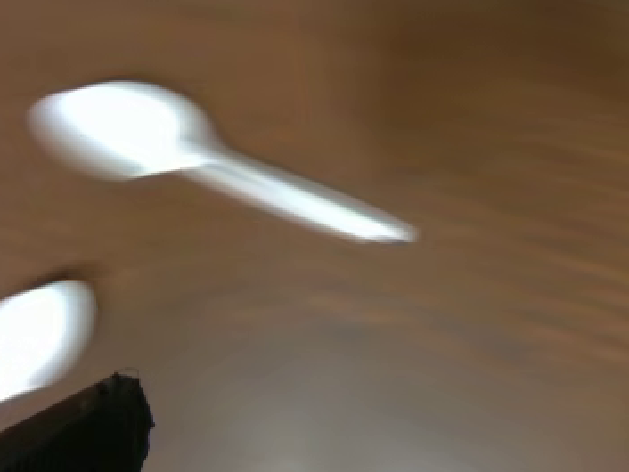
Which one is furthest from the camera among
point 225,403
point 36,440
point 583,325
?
point 225,403

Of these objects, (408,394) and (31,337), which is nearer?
(408,394)

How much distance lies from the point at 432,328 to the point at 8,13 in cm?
26.4

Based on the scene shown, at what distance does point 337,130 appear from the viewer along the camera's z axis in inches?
11.25

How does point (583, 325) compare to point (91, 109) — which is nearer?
point (583, 325)

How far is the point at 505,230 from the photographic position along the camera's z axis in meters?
0.272

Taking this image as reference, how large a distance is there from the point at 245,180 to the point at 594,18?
0.193 metres

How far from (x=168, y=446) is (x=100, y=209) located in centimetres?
11.9

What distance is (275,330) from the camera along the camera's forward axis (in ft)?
0.948

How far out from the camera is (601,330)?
265mm

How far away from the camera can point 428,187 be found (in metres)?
0.278

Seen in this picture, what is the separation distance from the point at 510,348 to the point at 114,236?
0.656ft

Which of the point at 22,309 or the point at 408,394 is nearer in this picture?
the point at 408,394

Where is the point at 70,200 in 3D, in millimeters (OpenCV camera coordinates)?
(-117, -18, 306)

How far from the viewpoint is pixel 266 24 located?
29.2 cm

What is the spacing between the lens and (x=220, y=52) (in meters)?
0.296

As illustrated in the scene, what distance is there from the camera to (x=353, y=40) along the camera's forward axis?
28.5cm

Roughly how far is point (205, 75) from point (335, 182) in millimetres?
84

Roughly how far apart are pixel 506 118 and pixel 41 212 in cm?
23.3

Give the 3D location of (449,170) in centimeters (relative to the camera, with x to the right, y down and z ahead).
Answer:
(6.7, -3.2, 27.7)

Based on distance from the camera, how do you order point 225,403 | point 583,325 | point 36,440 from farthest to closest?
1. point 225,403
2. point 583,325
3. point 36,440

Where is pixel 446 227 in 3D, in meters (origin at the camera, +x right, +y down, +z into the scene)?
(0.065, -0.004, 0.277)

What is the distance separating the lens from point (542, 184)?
270 mm
